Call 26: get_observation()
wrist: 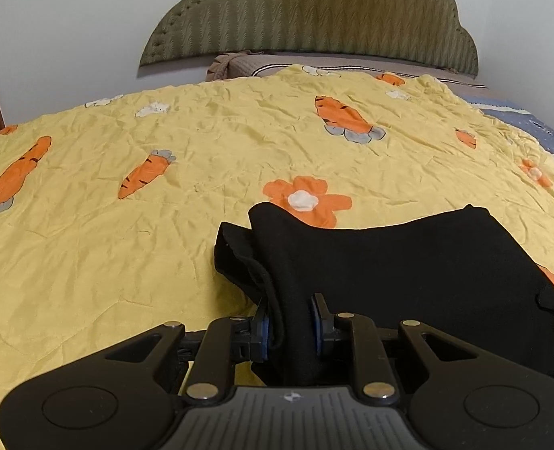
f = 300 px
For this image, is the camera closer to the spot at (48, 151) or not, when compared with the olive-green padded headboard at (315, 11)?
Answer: yes
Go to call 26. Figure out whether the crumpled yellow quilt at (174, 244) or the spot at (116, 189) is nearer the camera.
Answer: crumpled yellow quilt at (174, 244)
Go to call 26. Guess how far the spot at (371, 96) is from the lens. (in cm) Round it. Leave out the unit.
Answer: 63
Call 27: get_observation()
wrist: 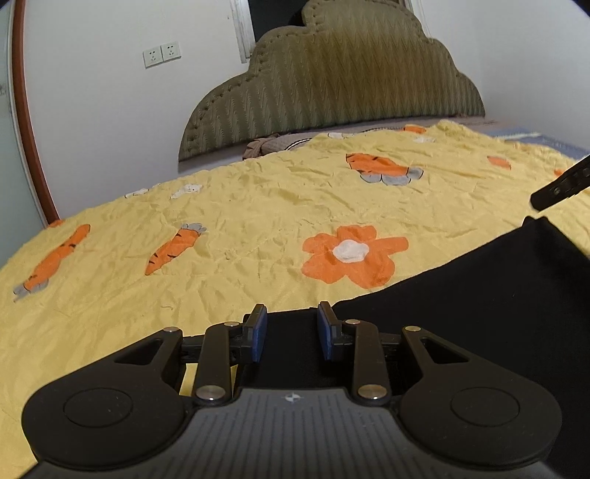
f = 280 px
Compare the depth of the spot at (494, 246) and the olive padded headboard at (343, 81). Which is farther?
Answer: olive padded headboard at (343, 81)
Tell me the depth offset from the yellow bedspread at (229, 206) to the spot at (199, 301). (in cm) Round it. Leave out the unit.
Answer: -17
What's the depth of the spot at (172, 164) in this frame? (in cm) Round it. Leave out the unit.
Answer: 117
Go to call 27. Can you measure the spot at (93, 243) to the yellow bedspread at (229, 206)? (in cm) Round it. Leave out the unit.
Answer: 23
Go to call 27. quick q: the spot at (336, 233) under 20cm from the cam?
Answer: no
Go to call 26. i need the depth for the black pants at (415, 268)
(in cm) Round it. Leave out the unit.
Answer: 22
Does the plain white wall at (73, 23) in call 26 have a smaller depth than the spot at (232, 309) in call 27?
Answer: no
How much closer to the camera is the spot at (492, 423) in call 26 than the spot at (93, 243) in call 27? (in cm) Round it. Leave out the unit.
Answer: 32
